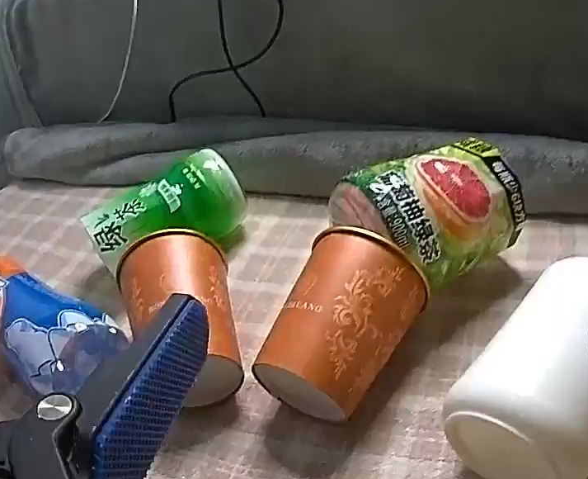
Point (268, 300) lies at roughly 0.329 metres from the camera.
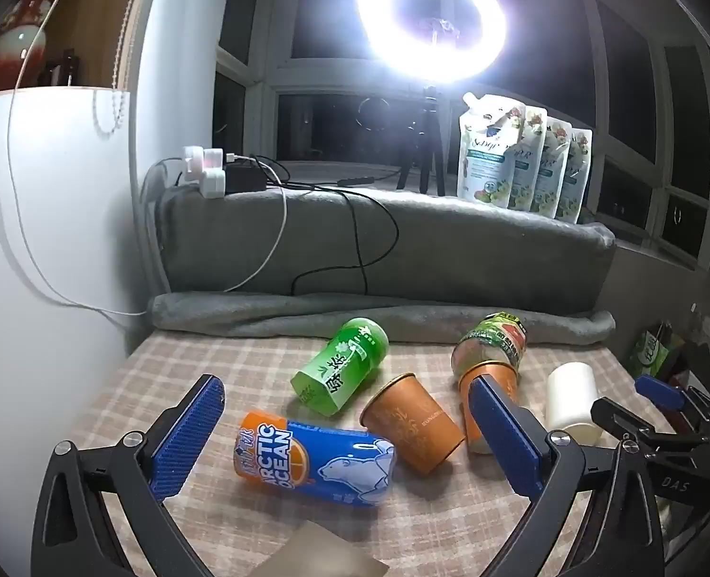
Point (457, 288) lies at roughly 0.425 metres from the camera.
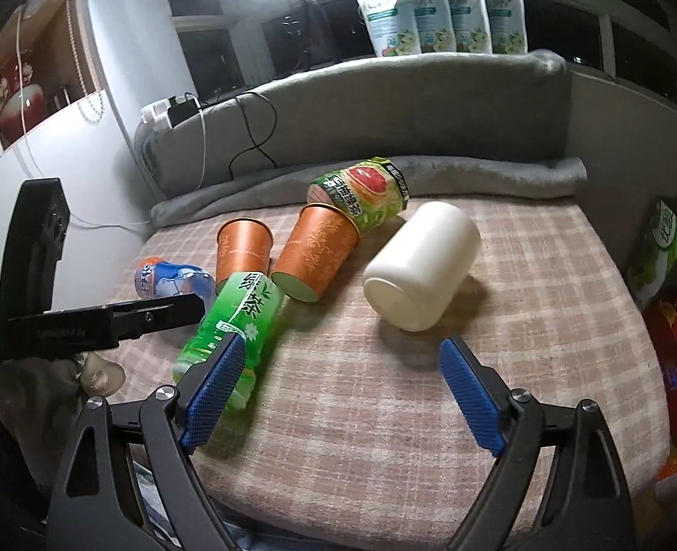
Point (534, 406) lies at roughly 0.062 metres from the camera.
